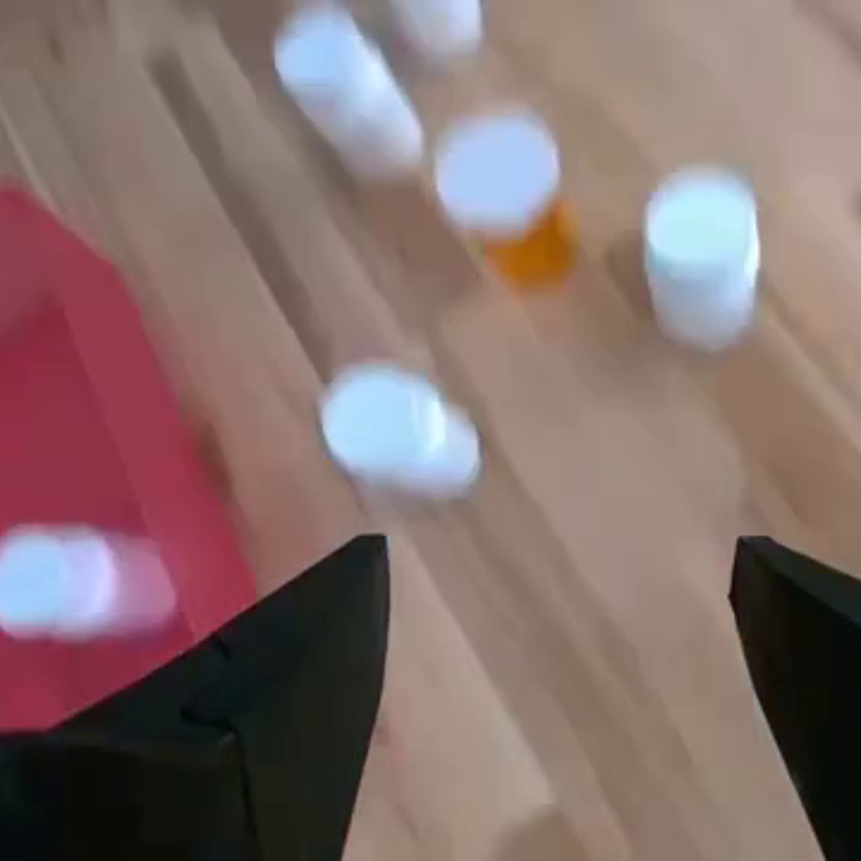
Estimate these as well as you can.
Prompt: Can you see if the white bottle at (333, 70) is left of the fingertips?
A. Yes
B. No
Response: A. Yes

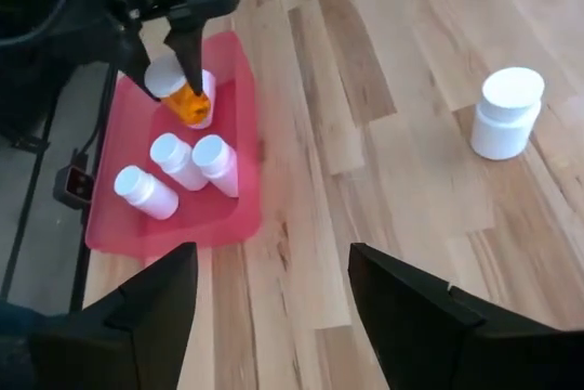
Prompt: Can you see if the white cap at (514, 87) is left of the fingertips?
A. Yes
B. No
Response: B. No

